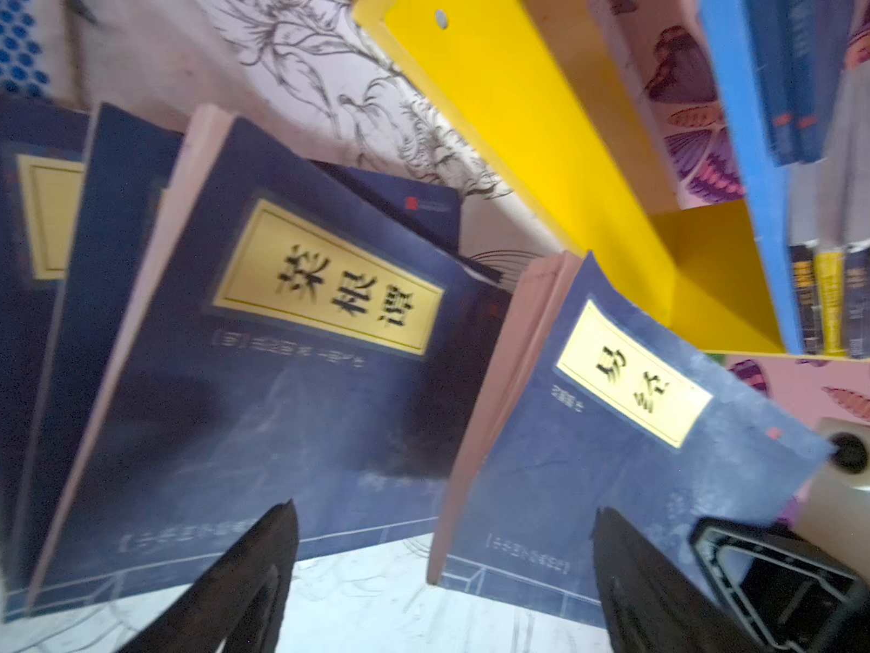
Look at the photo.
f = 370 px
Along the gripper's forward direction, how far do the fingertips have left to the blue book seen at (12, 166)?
0.040m
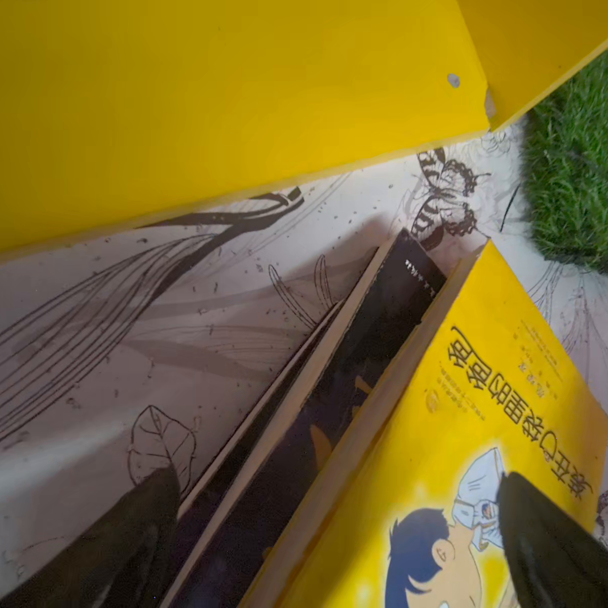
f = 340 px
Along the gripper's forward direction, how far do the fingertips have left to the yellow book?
0.061m
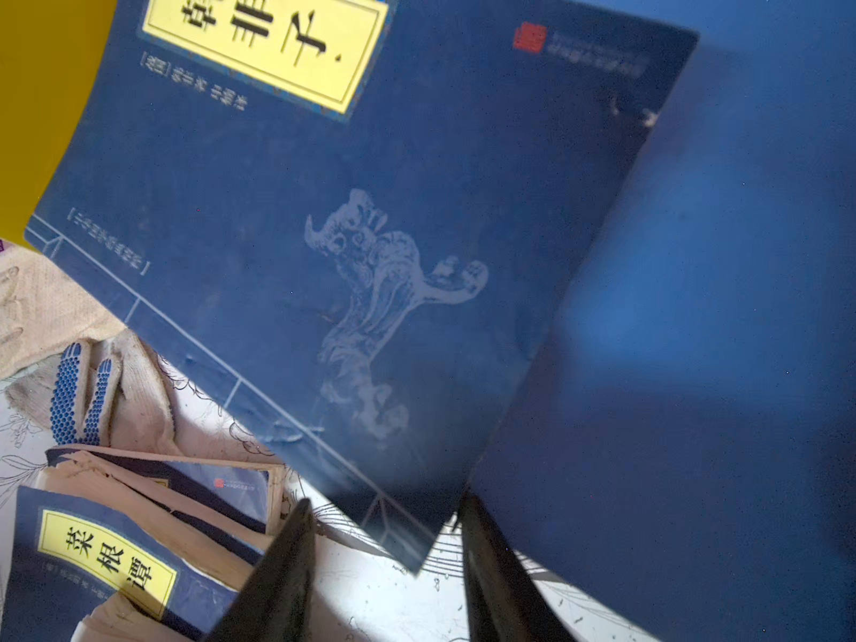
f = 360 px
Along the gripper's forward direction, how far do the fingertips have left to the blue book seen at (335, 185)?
0.046m
